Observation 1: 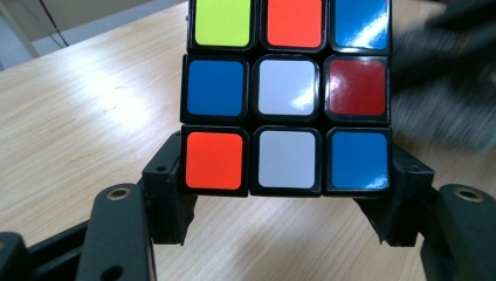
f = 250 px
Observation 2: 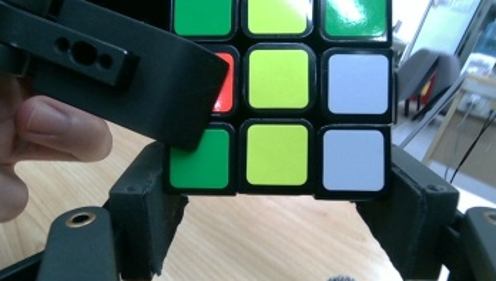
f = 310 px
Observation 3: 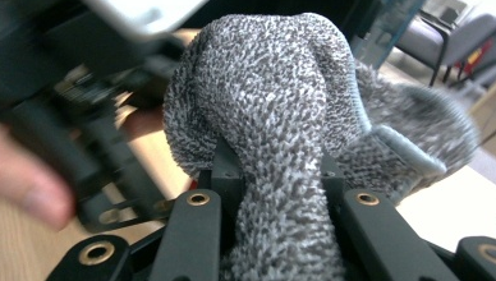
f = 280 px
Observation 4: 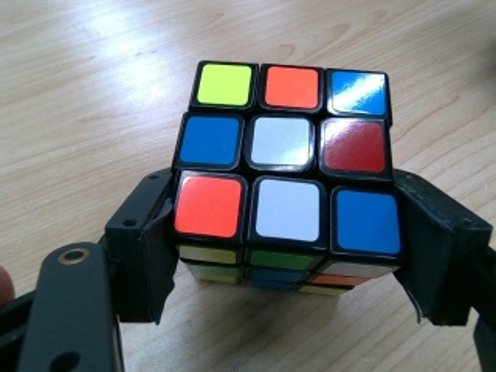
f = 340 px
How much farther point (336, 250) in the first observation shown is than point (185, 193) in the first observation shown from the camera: 0.08 m.
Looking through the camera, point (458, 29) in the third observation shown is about 2.57 m away.
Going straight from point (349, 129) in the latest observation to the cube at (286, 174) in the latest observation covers 0.02 m.
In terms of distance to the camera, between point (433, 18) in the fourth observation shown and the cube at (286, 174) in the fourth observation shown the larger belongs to point (433, 18) in the fourth observation shown.
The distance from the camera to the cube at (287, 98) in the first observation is 0.08 m.
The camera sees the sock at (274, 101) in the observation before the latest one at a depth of 0.08 m.
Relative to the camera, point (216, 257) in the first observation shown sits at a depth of 0.16 m.
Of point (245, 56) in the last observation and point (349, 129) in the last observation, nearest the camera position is point (349, 129) in the last observation.
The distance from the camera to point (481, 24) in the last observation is 0.24 m.
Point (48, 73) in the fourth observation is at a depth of 0.21 m.
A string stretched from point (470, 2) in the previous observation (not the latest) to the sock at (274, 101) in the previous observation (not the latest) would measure 4.43 m.
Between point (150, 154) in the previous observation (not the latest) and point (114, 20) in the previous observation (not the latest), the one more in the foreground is point (114, 20) in the previous observation (not the latest).
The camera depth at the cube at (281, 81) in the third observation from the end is 0.07 m.
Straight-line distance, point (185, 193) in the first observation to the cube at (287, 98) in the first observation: 0.04 m.
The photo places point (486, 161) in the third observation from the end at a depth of 1.29 m.
